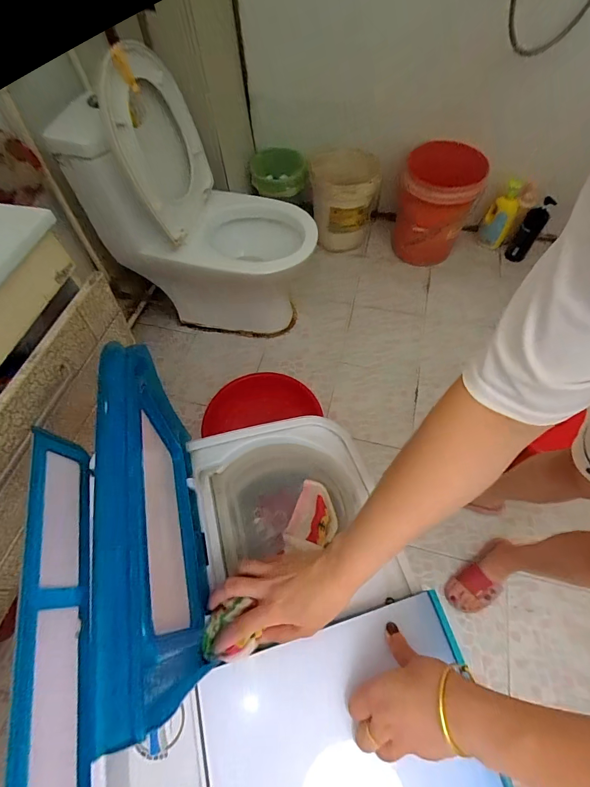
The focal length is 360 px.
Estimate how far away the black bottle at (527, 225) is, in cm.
150.4
